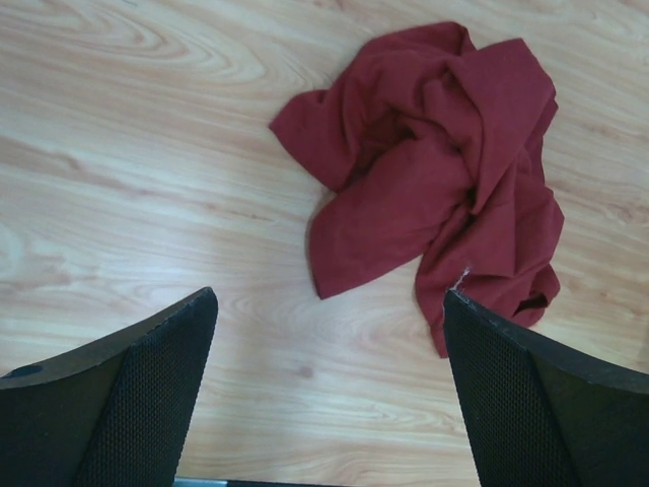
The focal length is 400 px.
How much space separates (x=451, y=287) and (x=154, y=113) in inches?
12.29

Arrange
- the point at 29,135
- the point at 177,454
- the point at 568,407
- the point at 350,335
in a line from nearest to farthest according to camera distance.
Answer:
the point at 568,407, the point at 177,454, the point at 29,135, the point at 350,335

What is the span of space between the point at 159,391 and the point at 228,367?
11.07 inches

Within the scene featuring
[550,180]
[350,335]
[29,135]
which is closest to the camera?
[29,135]

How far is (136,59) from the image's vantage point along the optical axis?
319 mm

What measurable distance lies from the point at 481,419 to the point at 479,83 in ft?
0.889

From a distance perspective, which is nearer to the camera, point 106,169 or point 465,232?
point 106,169

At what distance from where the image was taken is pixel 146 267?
13.28 inches

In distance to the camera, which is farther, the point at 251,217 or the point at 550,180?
the point at 550,180

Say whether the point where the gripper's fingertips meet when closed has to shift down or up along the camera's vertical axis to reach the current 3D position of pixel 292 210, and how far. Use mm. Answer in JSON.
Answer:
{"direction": "up", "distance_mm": 53}

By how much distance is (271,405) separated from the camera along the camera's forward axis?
380 mm

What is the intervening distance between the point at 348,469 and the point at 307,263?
223 mm

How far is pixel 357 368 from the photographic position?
40.0 cm

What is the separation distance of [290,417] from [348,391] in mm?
62

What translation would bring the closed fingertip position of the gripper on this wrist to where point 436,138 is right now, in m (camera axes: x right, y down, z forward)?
(0.084, -0.105, 0.162)

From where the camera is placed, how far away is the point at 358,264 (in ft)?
1.196

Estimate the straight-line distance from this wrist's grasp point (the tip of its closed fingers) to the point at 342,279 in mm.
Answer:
220

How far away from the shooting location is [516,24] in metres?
0.406

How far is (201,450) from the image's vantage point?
366mm

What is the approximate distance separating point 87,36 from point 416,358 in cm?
41.4

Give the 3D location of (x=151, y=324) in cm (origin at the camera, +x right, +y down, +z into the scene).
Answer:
(-4.8, 2.1, 10.4)

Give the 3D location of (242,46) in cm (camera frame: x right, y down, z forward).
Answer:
(-7.6, -17.3, 33.9)

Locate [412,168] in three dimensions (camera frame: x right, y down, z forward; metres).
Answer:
(0.065, -0.062, 0.318)

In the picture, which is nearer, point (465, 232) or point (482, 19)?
point (465, 232)

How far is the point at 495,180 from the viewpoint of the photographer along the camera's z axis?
0.329 meters

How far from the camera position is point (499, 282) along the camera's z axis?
14.99 inches

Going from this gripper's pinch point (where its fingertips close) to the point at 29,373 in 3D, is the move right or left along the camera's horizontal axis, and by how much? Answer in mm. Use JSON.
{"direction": "left", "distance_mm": 54}
